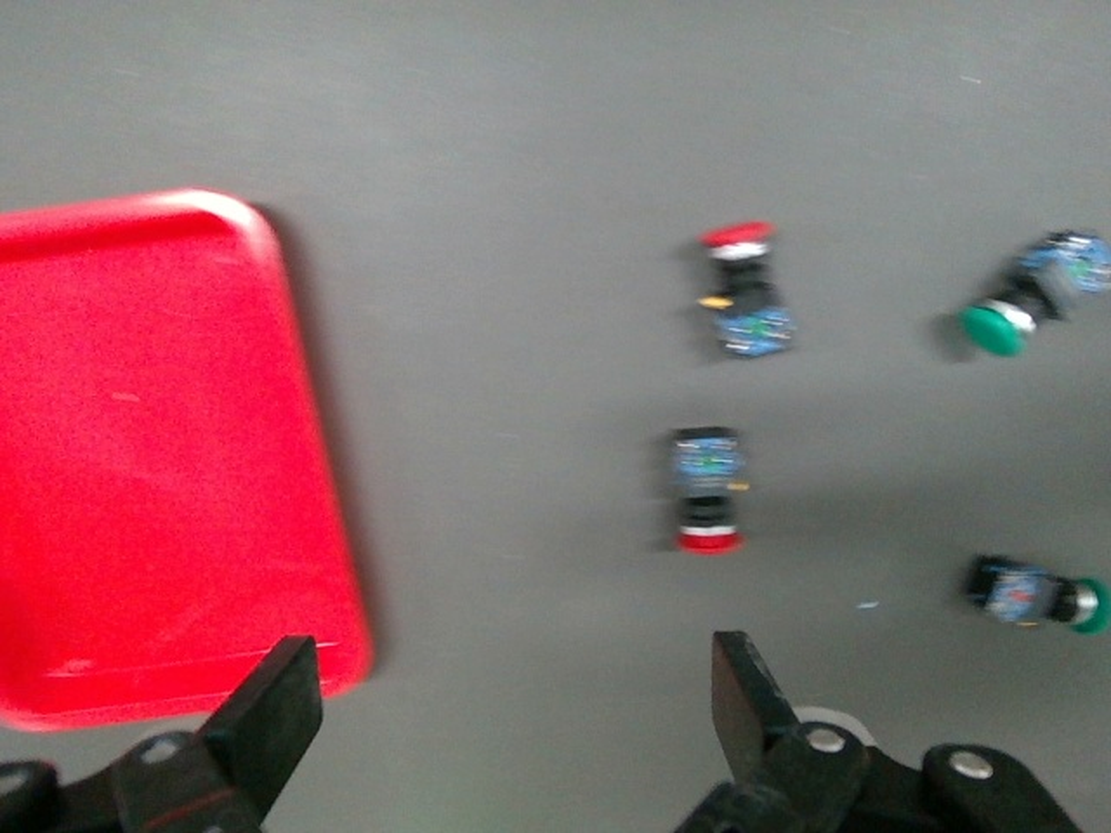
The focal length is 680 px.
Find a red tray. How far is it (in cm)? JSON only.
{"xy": [157, 452], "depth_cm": 44.2}
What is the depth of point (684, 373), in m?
0.43
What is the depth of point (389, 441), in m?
0.44
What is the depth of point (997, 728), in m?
0.50
